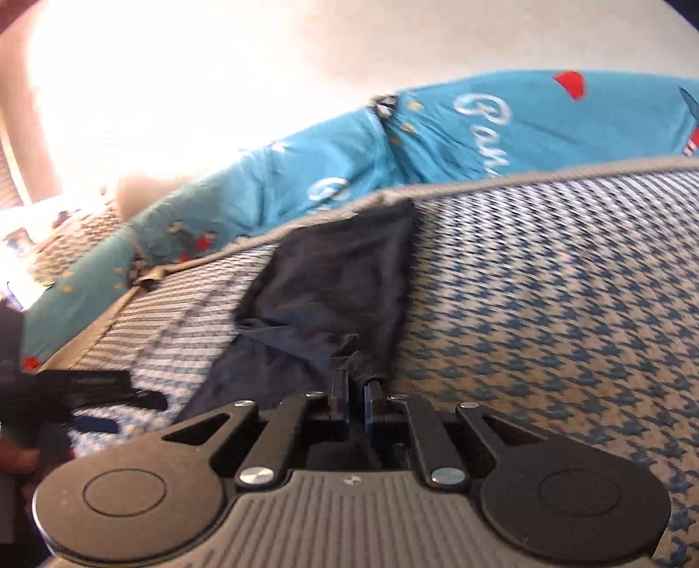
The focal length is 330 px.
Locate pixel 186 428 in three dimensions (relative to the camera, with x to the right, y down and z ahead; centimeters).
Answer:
(-4.2, 3.2, 7.1)

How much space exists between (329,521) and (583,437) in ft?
0.551

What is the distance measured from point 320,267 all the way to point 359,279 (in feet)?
0.176

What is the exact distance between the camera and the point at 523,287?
0.849 ft

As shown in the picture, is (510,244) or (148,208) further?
(148,208)

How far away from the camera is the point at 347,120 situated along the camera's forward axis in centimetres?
49.9

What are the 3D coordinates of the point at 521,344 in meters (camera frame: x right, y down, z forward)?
(0.124, 0.029, 0.215)

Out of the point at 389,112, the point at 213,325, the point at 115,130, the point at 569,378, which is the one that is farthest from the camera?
the point at 115,130

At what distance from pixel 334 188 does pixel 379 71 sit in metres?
0.248

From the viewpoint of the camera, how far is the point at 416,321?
0.281 meters

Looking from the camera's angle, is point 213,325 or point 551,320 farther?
point 213,325

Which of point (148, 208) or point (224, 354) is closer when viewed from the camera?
point (224, 354)

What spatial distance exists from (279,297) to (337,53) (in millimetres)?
481

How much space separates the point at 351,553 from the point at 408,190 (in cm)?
49.8

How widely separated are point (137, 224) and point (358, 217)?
0.664 m

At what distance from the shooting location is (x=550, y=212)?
32.5 cm

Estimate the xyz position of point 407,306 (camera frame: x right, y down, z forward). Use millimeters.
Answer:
(52, 2, 301)

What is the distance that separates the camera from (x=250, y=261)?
0.524 meters

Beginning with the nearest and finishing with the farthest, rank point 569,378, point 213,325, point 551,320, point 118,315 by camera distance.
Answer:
point 569,378, point 551,320, point 213,325, point 118,315

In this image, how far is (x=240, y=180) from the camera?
599mm

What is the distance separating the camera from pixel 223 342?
1.211ft

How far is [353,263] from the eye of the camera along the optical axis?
373mm

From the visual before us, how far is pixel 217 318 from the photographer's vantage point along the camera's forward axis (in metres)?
0.424
